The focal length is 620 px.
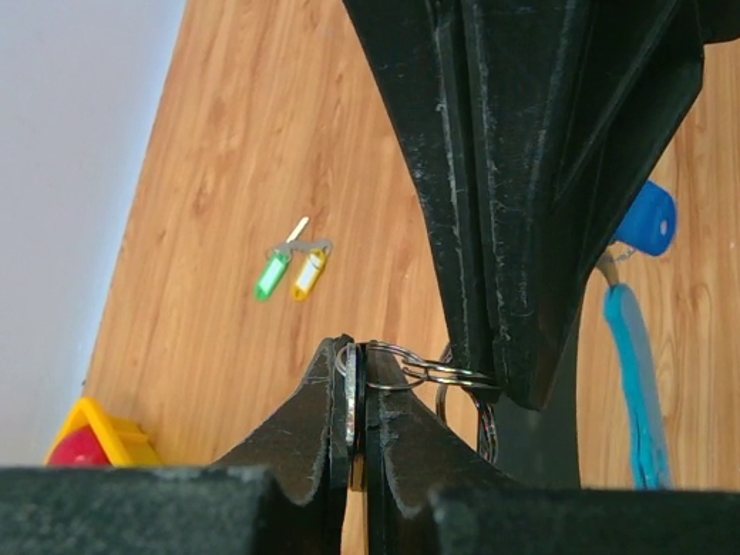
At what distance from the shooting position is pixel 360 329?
0.481m

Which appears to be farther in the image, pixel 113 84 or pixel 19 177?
pixel 113 84

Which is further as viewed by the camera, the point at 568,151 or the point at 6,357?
the point at 6,357

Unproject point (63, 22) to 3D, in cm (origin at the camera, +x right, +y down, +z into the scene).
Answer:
(-37.9, -31.6, 75.2)

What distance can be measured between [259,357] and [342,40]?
32.5cm

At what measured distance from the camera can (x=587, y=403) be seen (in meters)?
0.358

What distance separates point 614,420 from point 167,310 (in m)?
0.476

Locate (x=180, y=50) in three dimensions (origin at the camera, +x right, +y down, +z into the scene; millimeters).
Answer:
(-260, -311, 839)

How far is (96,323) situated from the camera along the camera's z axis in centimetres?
75.8

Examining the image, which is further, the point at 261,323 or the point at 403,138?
the point at 261,323

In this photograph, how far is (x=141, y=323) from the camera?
68.0 cm

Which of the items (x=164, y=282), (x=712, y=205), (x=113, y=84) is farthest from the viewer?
(x=113, y=84)

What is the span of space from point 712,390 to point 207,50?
2.306ft

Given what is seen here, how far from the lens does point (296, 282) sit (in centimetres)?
53.7

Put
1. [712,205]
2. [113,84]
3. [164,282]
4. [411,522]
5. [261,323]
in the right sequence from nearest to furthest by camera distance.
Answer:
1. [411,522]
2. [712,205]
3. [261,323]
4. [164,282]
5. [113,84]

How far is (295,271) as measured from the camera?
0.550m

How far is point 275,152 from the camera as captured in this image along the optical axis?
2.055 ft

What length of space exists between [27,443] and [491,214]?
0.742m

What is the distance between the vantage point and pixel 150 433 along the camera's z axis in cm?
60.8

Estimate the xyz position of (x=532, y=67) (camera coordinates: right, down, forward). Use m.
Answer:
(0.023, -0.030, 0.087)

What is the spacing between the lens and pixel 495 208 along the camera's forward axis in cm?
9.9

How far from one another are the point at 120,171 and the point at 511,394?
0.787 m

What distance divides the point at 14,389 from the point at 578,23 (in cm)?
75.2
